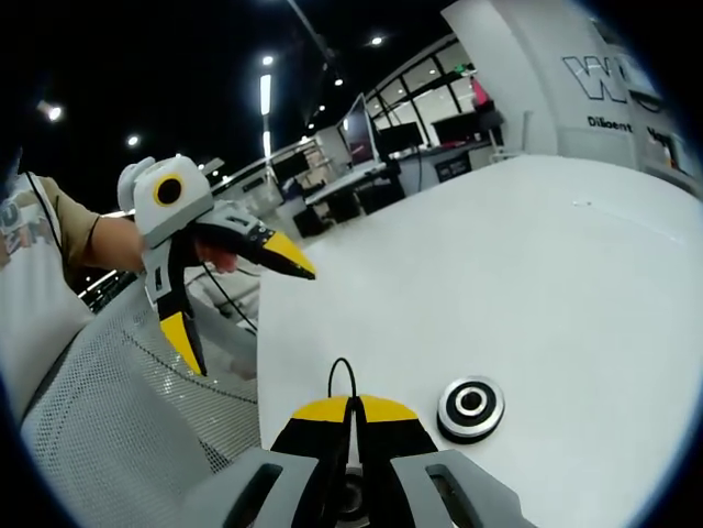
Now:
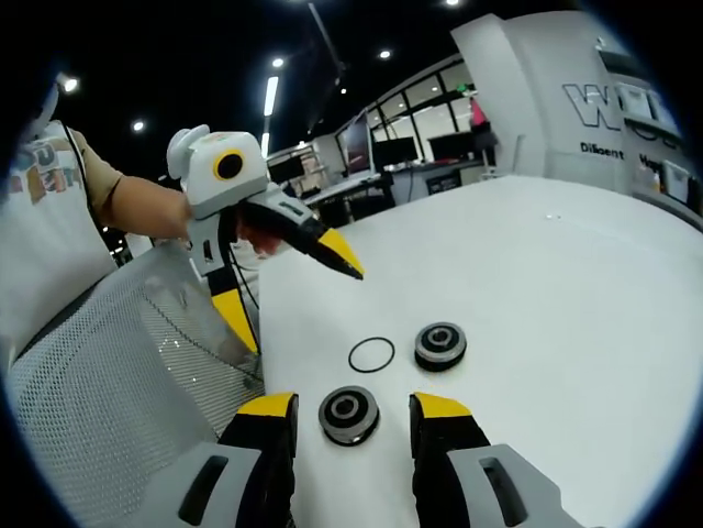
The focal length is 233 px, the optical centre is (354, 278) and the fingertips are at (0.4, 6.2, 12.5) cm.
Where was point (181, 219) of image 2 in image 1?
[140, 250]
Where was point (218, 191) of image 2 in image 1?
[164, 218]
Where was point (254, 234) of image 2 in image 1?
[213, 254]
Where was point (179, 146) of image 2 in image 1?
[126, 181]
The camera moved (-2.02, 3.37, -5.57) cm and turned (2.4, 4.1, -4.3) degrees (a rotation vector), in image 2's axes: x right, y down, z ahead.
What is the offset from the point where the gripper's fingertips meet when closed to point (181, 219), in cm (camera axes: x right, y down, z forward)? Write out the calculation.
In image 1: (140, 250)
Lens distortion: too large to triangulate
Depth ≈ 19.0 cm
Right of the camera ≈ -18.2 cm
Down from the camera ≈ -6.3 cm
From the fingertips = (right, down, depth) - fingertips = (-18.2, -6.3, 19.0) - (0.4, 6.2, 12.5) = (-18.6, -12.5, 6.5) cm
Between the fingers? no
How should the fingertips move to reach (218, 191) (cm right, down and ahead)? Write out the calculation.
In image 1: (164, 218)
Lens distortion: too large to triangulate
Depth ≈ 15.6 cm
Right of the camera ≈ -11.1 cm
Down from the camera ≈ -7.0 cm
From the fingertips = (right, down, depth) - fingertips = (-11.1, -7.0, 15.6) - (0.4, 6.2, 12.5) = (-11.5, -13.2, 3.1) cm
Between the fingers? no
